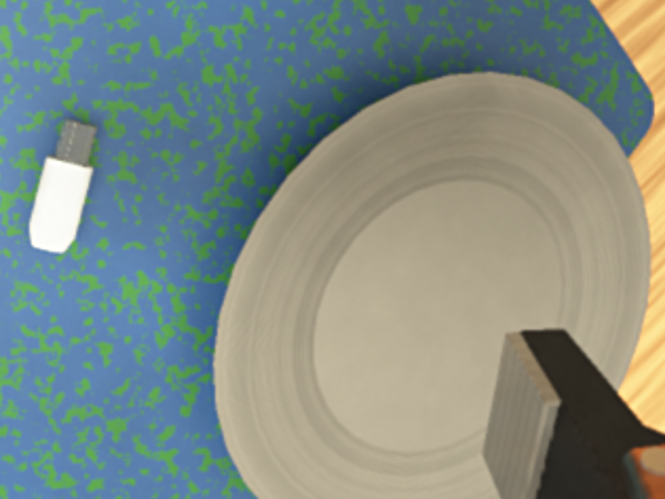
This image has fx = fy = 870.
**Give me the depth of the plate seen at x=421, y=303.**
approx. 390 mm

**Give me the depth of the plug seen at x=62, y=187.**
approx. 301 mm

**Give me the depth of the spot at x=47, y=189.**
approx. 300 mm

**Give me the depth of the spot at x=125, y=193.**
approx. 323 mm

**Give me the depth of the spot at x=77, y=1.**
approx. 295 mm

**Give me the depth of the spot at x=442, y=24.**
approx. 359 mm

**the depth at the spot at x=125, y=438?**
approx. 353 mm

**Is the spot at x=634, y=265 at a shallower depth than the spot at x=248, y=220? True or false?**
false

